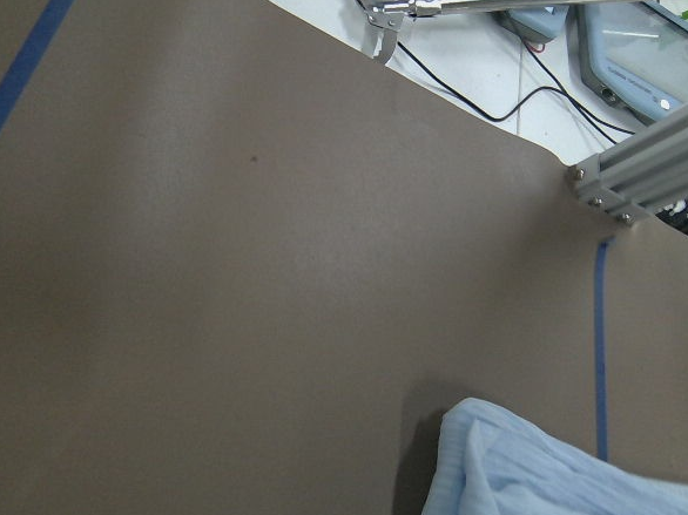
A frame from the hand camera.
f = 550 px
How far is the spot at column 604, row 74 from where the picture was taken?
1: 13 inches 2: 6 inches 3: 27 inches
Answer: 3
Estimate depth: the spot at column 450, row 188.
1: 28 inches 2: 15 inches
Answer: 2
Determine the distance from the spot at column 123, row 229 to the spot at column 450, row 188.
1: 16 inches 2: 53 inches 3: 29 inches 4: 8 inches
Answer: 4
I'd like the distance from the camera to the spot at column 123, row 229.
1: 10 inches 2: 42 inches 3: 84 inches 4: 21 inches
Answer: 1
